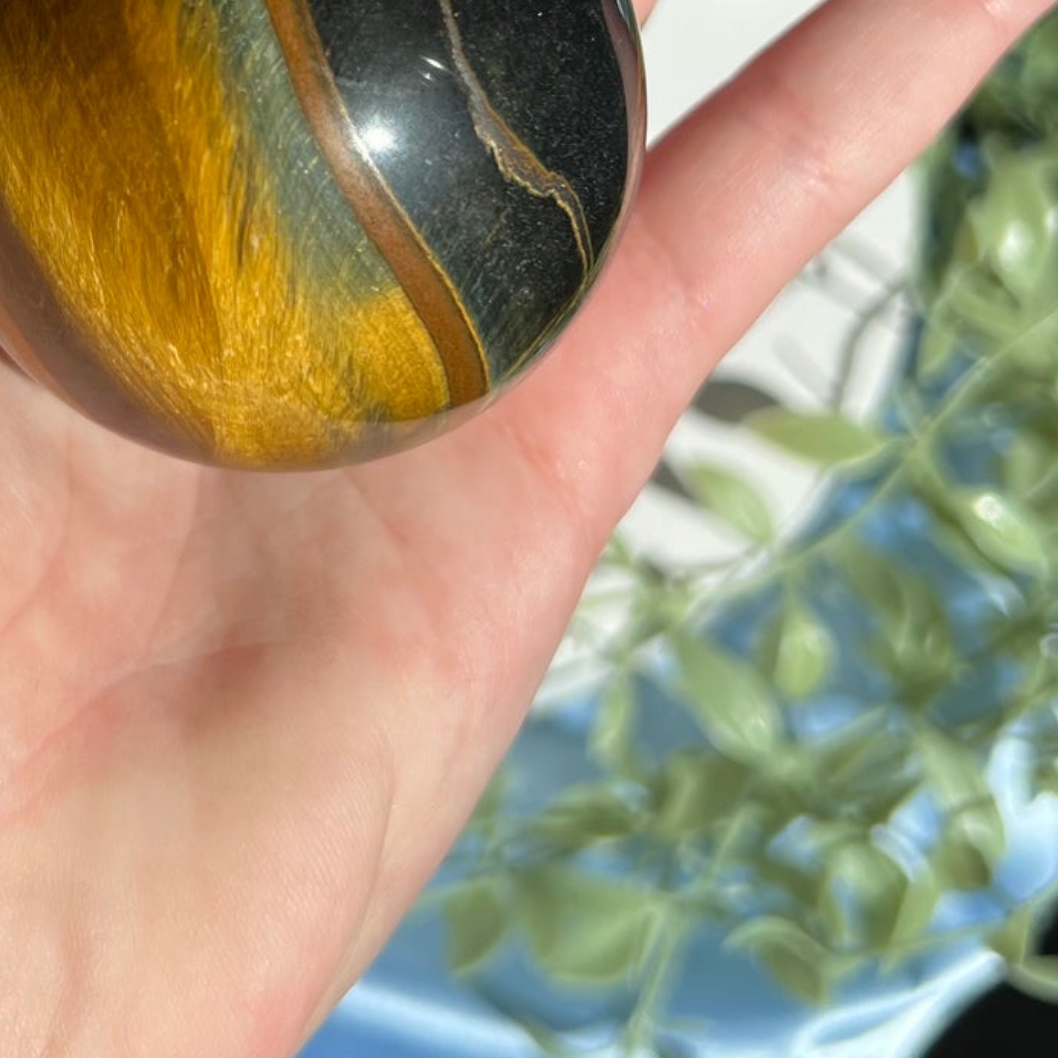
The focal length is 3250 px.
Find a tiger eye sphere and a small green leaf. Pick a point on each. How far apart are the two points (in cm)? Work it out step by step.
Tiger eye sphere: pixel (279, 106), depth ~ 25.8 cm
Small green leaf: pixel (583, 922), depth ~ 31.3 cm
Offset across the image ~ 8.5 cm
Depth offset = 31.3 - 25.8 = 5.5 cm
Total distance = sqrt(offset across the image**2 + depth offset**2) = sqrt(8.5**2 + 5.5**2) = 10.1 cm
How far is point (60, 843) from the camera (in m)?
0.276
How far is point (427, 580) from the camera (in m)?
0.299
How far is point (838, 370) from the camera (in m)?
0.367
